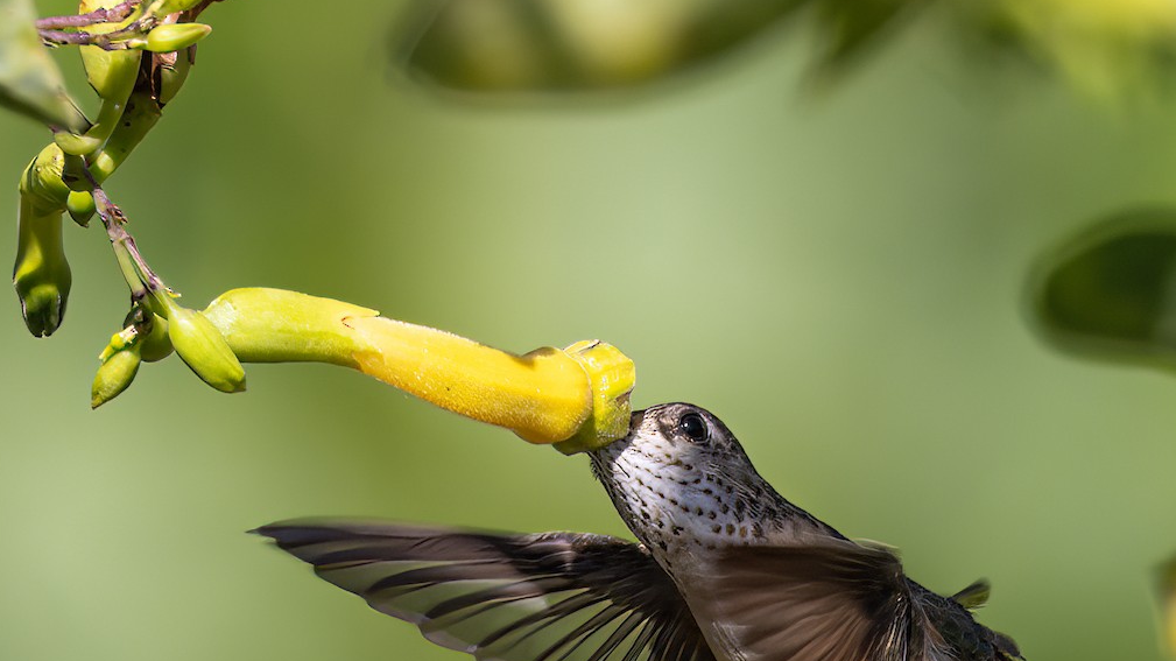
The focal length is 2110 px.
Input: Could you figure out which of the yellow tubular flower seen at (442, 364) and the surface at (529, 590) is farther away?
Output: The surface at (529, 590).
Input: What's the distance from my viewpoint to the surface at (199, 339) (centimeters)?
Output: 16.3 cm.
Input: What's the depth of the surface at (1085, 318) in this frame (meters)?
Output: 0.167 m.
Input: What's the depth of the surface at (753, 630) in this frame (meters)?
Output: 0.221 m.
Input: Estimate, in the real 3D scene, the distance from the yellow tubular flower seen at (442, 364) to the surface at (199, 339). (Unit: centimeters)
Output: 2.6 cm.
